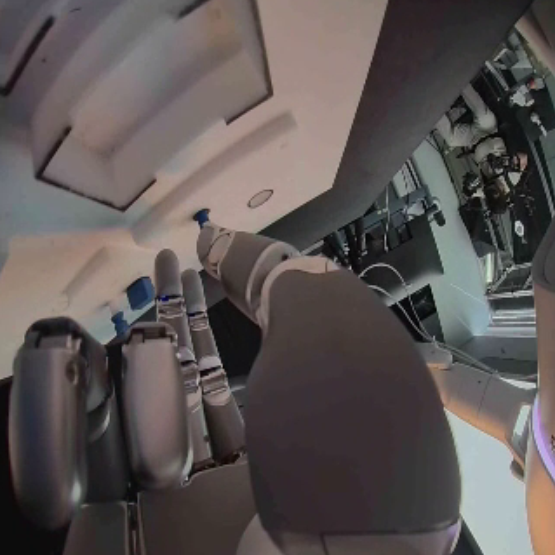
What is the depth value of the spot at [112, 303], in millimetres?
I'd estimate 183 millimetres.
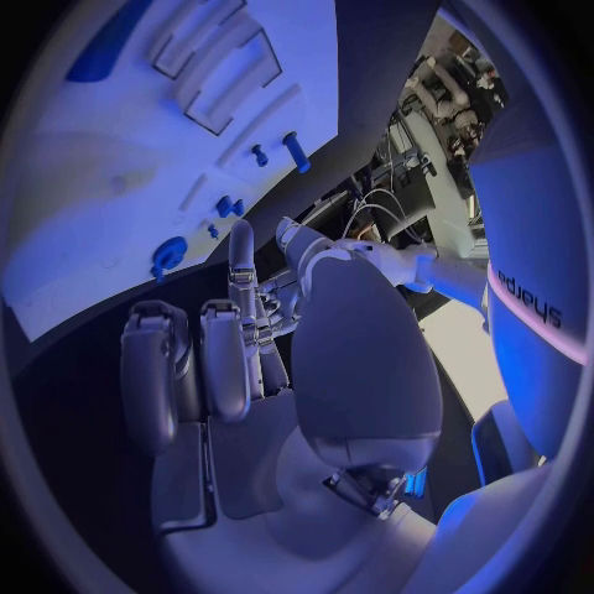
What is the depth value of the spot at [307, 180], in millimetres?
I'd estimate 382 millimetres.
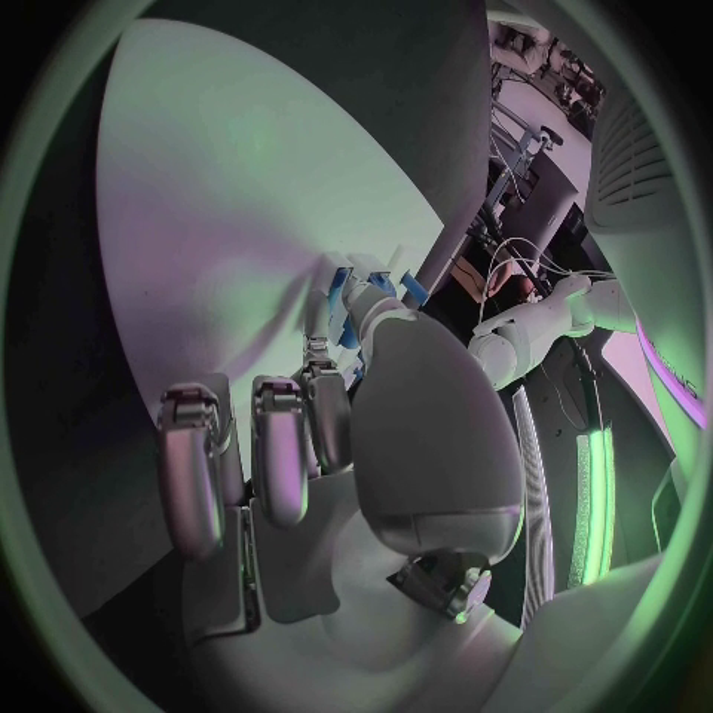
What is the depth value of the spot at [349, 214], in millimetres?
I'd estimate 115 millimetres.
